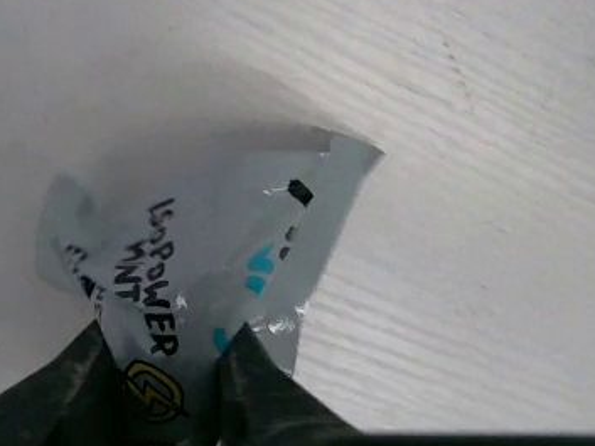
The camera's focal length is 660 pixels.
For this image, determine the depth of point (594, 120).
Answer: Around 15.9 centimetres.
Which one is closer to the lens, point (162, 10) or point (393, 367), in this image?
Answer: Point (162, 10).
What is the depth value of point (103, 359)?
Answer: Around 11.1 centimetres.
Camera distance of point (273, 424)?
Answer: Around 8.3 centimetres.
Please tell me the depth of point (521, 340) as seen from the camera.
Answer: Around 17.1 centimetres.
